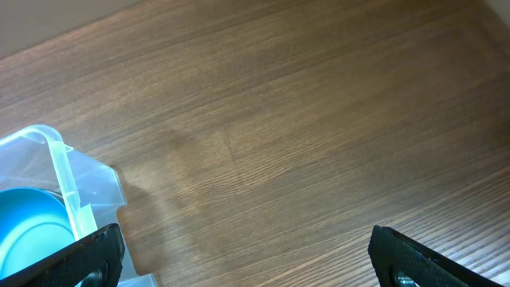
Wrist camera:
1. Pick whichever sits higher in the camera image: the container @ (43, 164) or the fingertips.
In the camera image, the container @ (43, 164) appears higher than the fingertips.
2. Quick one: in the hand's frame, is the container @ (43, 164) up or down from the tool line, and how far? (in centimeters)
The up/down offset of the container @ (43, 164) from the tool axis, in the tool frame, is 8.2 centimeters down.
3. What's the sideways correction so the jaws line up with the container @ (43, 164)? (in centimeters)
Approximately 25.6 centimeters to the left.
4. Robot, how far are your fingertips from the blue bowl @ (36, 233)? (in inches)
Approximately 15.2 inches.
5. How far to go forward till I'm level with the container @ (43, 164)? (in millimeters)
Estimated 198 millimeters.
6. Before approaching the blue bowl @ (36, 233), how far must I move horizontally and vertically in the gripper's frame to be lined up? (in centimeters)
Go 28.7 centimeters to the left and 17.9 centimeters down.
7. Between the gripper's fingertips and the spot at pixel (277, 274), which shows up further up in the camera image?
The gripper's fingertips are further up in the camera image.
